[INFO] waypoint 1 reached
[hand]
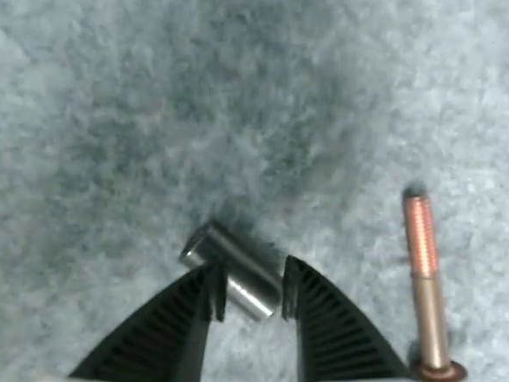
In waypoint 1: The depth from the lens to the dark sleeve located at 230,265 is 12 cm.
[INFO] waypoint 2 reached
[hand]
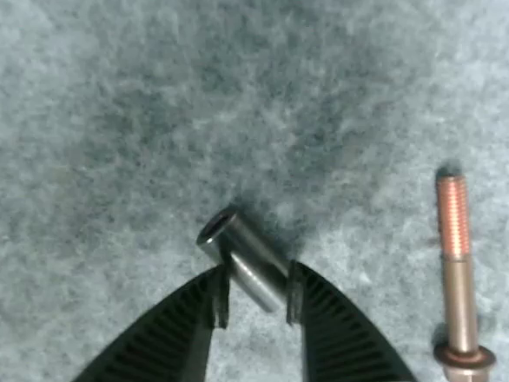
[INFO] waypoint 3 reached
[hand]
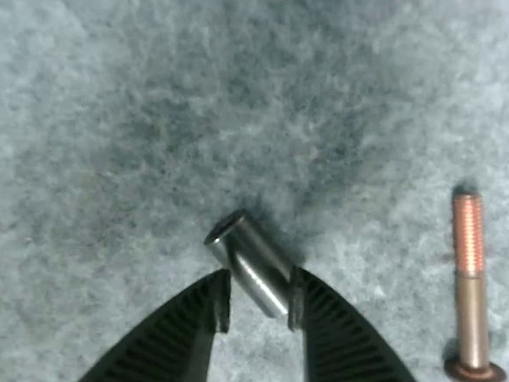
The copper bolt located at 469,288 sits 14 cm from the camera.
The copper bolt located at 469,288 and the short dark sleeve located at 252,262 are 8 cm apart.
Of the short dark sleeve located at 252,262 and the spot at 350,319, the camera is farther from the short dark sleeve located at 252,262.
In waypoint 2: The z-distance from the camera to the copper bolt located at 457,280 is 14 cm.
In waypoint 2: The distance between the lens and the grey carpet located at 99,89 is 14 cm.
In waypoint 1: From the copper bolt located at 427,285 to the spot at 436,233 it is 2 cm.
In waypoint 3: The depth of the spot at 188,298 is 11 cm.
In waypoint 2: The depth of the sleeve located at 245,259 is 13 cm.
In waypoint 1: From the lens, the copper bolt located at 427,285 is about 14 cm away.
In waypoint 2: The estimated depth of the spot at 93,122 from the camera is 14 cm.
